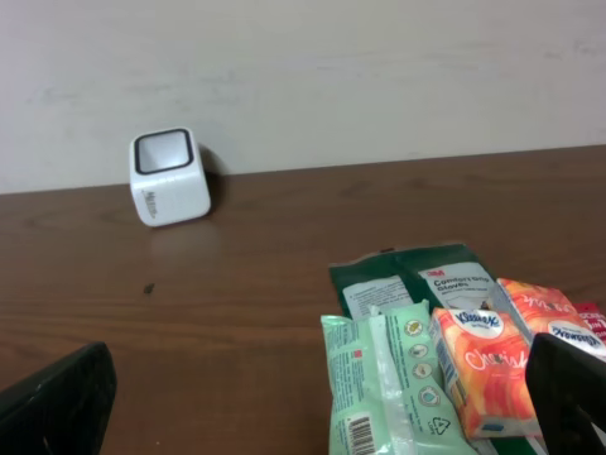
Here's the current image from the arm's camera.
(1) If I'm looking through this camera, how far away is the point at (475, 220)? Report lengths in m. Number only.
Solution: 0.446
(2) Identify the one closer to the camera: the point at (511, 435) or the point at (260, 432).
Solution: point at (511, 435)
(3) Does the point at (86, 363) appear closer to the camera than the point at (549, 116) in this picture? (yes/no)
Solution: Yes.
(4) Find the real distance, not the image one, between the point at (475, 220) and the point at (260, 432). Report lengths in m. Number only.
Solution: 0.316
(5) Tell me the distance from the viewpoint to the point at (94, 151). Report lengths in m. Number only.
Solution: 0.628
(6) How far does the camera sit from the point at (506, 110)? Report lengths in m. Number only.
Solution: 0.558
(7) Distance of the point at (511, 435) relative to the point at (94, 151)? Report lengths in m. Number only.
Solution: 0.637
(8) Can you measure the point at (86, 363) to the point at (506, 110)? Report lengths in m. Number only.
Solution: 0.606
